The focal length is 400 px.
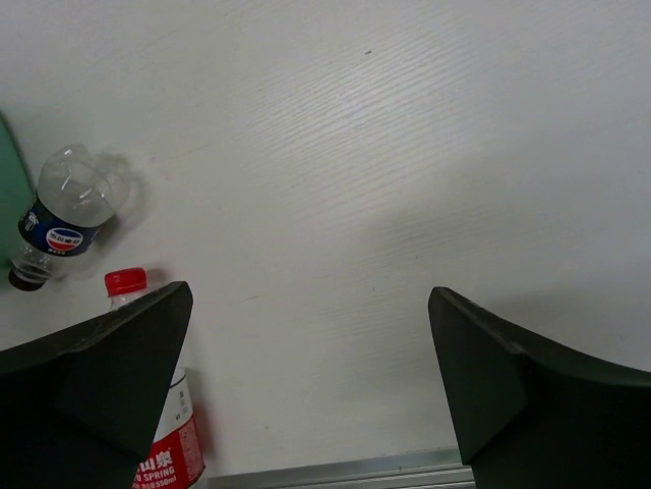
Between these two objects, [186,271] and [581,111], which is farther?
[186,271]

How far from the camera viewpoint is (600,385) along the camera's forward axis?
56 millimetres

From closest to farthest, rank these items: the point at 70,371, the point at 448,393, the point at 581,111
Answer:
the point at 70,371 < the point at 448,393 < the point at 581,111

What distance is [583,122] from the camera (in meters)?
0.249

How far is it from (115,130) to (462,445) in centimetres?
37.4

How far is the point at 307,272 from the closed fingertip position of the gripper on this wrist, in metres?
0.173

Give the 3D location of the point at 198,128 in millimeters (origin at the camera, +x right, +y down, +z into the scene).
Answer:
(-106, -102, 332)

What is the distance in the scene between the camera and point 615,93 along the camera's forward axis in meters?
0.242

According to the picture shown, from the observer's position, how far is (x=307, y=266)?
32.2 centimetres

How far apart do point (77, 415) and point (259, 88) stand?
279 mm

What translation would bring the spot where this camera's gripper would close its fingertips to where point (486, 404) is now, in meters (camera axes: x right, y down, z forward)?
(0.045, 0.021, -0.054)

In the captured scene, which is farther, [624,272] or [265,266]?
[265,266]

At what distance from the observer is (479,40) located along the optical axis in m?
0.259

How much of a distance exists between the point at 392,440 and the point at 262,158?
251 mm

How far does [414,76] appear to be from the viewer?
0.275 metres

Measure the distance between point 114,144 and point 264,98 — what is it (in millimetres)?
155

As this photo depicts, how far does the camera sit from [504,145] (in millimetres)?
265

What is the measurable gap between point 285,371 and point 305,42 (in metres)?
0.264

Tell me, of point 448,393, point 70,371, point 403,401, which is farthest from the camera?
point 403,401

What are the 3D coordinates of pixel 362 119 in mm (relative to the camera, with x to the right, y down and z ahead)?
(27, -95, 290)

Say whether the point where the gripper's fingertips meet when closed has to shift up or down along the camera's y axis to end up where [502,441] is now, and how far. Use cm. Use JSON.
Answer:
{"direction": "down", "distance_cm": 2.5}

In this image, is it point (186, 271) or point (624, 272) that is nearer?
point (624, 272)

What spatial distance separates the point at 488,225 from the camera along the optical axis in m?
0.276

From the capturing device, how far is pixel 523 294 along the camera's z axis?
0.276 meters

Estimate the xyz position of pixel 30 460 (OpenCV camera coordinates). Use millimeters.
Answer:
(-54, 38, 72)

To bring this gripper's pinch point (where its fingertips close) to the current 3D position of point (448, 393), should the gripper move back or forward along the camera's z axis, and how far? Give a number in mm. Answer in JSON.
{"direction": "back", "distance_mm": 24}

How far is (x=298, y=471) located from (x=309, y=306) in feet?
0.519
